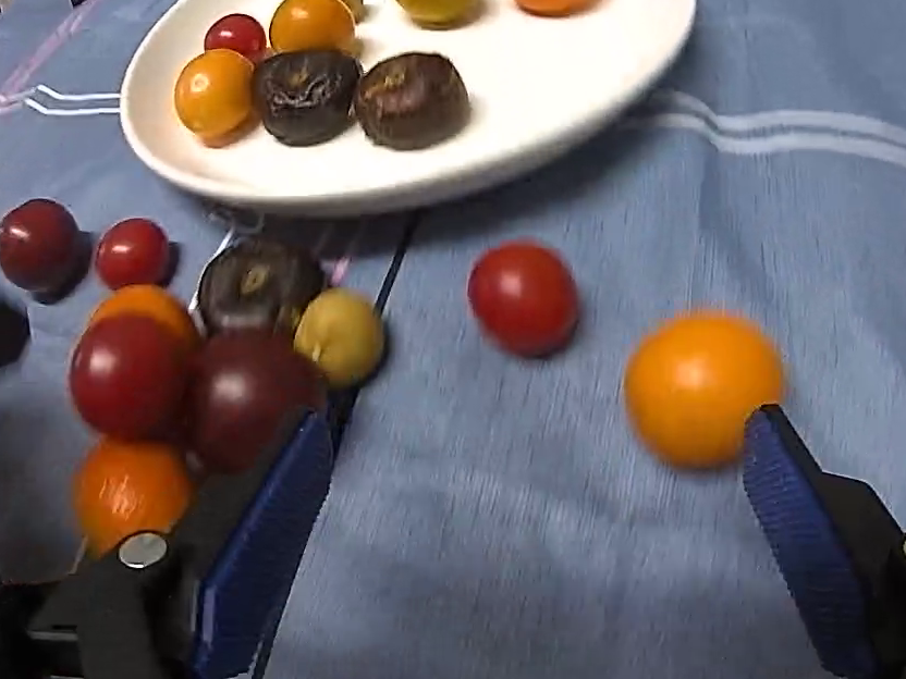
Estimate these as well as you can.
(1) Teleop here, how wide is the dark purple fruit at pixel (411, 100) so I can set the jaws? Measure in centimetres. Round it.
Solution: About 4 cm
(2) Do you know how wide the red tomato at pixel (519, 287) is? Measure in centimetres. Round it.
Solution: About 3 cm
(3) Give me the range from the camera to the dark purple fruit at pixel (411, 100). Measure in centimetres. Round it.
Solution: About 23 cm
(4) the depth at the orange at pixel (700, 375)? Measure in centimetres. Round it.
Solution: About 14 cm
